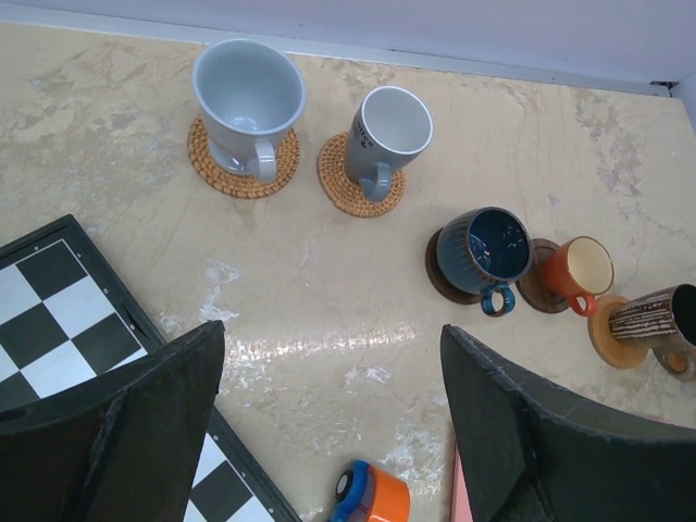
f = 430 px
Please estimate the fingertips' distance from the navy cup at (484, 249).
35 cm
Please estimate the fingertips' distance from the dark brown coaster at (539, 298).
40 cm
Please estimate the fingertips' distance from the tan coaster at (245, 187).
29 cm
